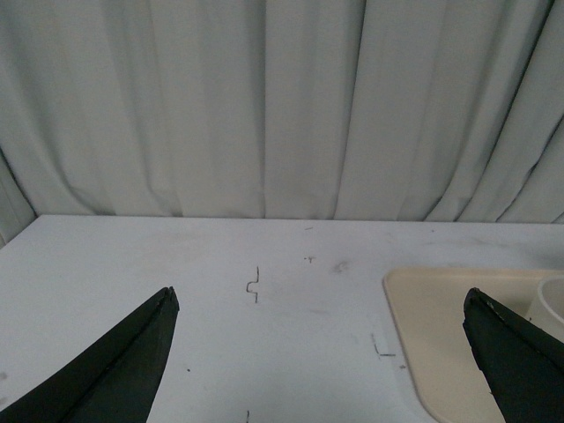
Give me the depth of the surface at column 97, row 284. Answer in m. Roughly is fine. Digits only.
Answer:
0.47
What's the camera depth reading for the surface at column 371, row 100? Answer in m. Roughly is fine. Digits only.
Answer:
0.46
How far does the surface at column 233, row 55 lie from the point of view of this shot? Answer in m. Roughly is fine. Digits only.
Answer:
0.44
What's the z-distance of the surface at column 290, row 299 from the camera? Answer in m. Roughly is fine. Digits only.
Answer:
0.45
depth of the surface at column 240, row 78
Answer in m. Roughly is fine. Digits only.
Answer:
0.46
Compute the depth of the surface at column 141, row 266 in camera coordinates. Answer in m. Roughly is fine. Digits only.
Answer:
0.50
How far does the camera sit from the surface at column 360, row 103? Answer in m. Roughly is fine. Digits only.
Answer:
0.47
